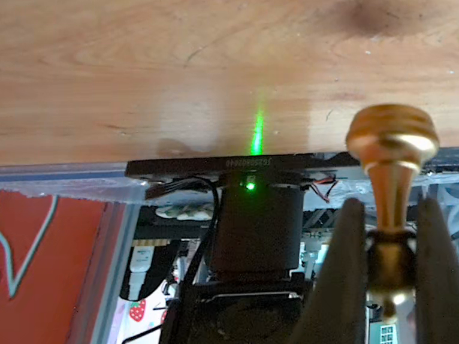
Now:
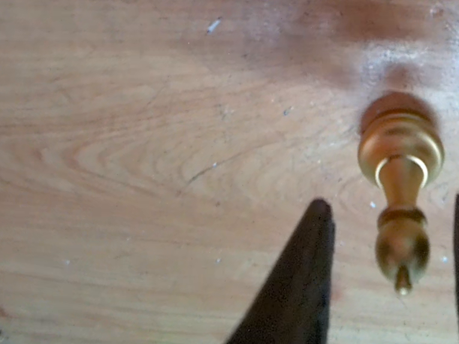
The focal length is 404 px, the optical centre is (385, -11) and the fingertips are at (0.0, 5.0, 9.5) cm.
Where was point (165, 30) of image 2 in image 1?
out of view
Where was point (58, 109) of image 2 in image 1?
[24, 36]
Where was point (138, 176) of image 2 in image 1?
[139, 62]
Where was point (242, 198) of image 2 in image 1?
[242, 62]
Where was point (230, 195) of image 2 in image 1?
[230, 62]
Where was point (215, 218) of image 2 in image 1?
[228, 75]
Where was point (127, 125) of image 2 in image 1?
[98, 36]
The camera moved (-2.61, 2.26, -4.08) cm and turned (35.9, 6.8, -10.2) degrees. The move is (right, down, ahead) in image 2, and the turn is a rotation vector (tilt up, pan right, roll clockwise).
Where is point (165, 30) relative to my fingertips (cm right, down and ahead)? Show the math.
In image 1: out of view, so can't triangulate
Depth ~ 11.2 cm
Right of the camera = (x - centre x) * depth / focal length = (165 - 385) * 11.2 / 404 = -6.1 cm
Down from the camera = (y - centre y) * depth / focal length = (30 - (-11)) * 11.2 / 404 = 1.1 cm
From the fingertips = (right, down, depth) - fingertips = (-6.1, 1.1, 11.2) - (0.0, 5.0, 9.5) = (-6.1, -3.9, 1.7) cm
Would closing now pinch that exact spot? no
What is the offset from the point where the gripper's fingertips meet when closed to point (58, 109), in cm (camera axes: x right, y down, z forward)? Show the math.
In image 1: (24, 36)
Lens distortion: small
Corrected for the turn = (24, 36) rotated by (-35.9, -6.8, 10.2) degrees = (-236, 275)
Disparity in x = -236 - 58 = -294 px
Pixels from centre = -236 - 385 = -621 px
Depth = (focal length * move right - pixels from centre * move ahead) / disparity = (404 * (-2.61) - (-621) * (-4.08)) / (-294) = (-1054.44 - 2533.68) / (-294) = -3588.12 / (-294) = 12.2 cm
Right of the camera ~ -9.9 cm
Down from the camera ~ 3.4 cm
From the fingertips = (right, down, depth) - fingertips = (-9.9, 3.4, 12.2) - (0.0, 5.0, 9.5) = (-9.9, -1.6, 2.7) cm
Would closing now pinch that exact spot? no
